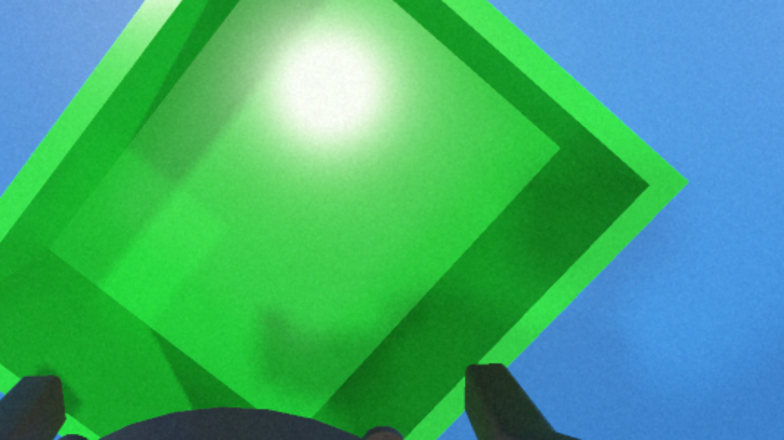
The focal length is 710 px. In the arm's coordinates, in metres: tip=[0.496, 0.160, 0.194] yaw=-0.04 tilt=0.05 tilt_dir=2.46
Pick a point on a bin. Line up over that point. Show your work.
Bin: at (298, 188)
Going straight down, the gripper lands at: (298, 236)
Error right in the image: about 0.001 m
Error up in the image: about 0.017 m
Image right, in the arm's axes = (cos(yaw), sin(yaw)) = (cos(-0.04), sin(-0.04)) = (0.999, -0.040)
Image up, in the arm's axes = (-sin(yaw), cos(yaw)) = (0.040, 0.999)
Move = error right * image right + error up * image up = 0.001 * (0.999, -0.040) + 0.017 * (0.040, 0.999) = (0.002, 0.017) m
New position = tip + move = (0.496, 0.160) + (0.002, 0.017) = (0.498, 0.177) m
Distance to move = sqrt(0.002^2 + 0.017^2) = 0.017 m
Lined up already (within 0.02 m)? 0.017 < 0.02, so yes
